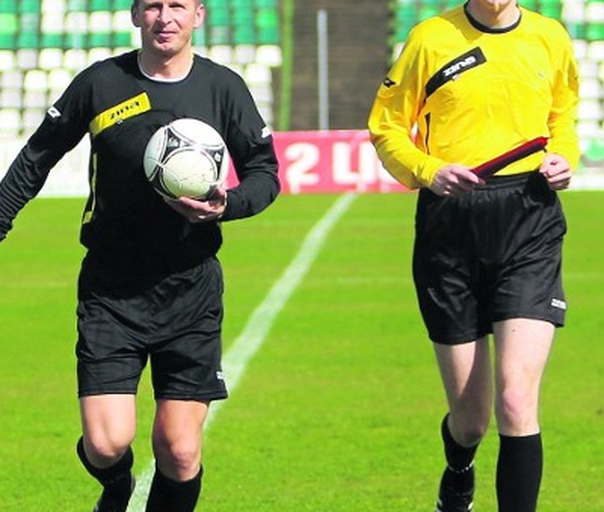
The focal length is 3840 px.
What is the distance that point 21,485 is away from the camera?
17370 millimetres

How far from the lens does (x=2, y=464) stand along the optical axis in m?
18.6

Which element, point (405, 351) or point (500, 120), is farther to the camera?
point (405, 351)

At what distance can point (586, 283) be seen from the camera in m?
36.7

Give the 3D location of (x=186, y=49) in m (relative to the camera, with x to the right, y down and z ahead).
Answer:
(-0.36, -0.65, 12.07)

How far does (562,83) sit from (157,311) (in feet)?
5.24

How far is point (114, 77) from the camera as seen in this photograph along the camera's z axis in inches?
481

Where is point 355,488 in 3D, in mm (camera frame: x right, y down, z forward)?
(239, 1037, 17123)

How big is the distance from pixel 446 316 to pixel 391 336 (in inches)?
657

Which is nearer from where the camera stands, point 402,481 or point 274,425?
point 402,481

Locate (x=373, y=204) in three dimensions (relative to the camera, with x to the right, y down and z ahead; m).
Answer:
(1.14, -0.82, 61.07)

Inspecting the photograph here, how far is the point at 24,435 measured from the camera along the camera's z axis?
2035 cm

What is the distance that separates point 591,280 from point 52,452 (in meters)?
18.4

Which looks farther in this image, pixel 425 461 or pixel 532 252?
pixel 425 461

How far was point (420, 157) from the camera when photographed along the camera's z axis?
1233cm

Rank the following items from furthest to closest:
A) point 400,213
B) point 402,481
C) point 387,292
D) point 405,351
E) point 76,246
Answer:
point 400,213 → point 76,246 → point 387,292 → point 405,351 → point 402,481

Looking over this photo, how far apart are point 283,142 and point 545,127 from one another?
55294 mm

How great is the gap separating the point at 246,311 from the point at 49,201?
33374 millimetres

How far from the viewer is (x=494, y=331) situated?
12626 millimetres

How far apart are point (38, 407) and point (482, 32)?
33.7 ft

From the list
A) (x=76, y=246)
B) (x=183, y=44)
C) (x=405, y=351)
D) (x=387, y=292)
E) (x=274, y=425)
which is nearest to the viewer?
(x=183, y=44)

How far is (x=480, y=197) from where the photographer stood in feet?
40.8

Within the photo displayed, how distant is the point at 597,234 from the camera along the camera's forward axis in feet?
158
